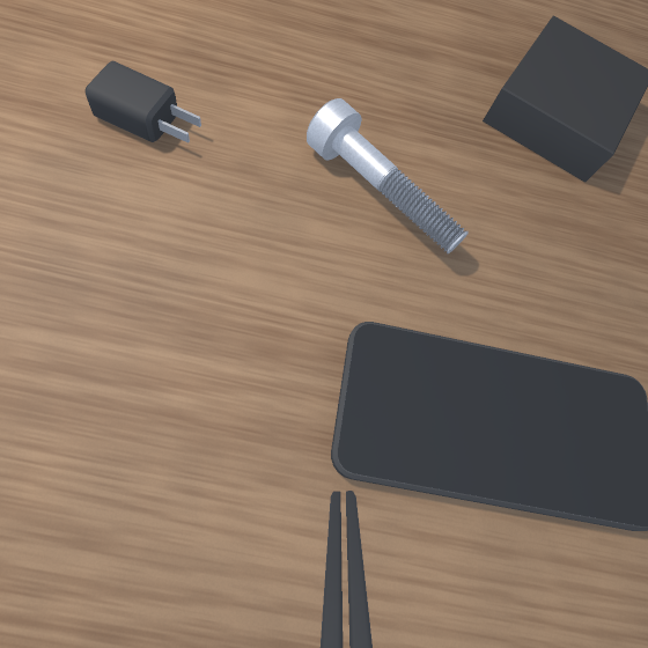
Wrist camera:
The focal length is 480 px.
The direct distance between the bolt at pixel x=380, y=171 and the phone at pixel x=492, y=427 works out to 14.2 centimetres.
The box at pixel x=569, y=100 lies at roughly 29.0 centimetres from the camera.
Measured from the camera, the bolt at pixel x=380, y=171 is 25.6 centimetres away.
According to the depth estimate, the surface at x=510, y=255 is 27.5 centimetres from the camera.
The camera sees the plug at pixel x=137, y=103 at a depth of 25.0 centimetres.
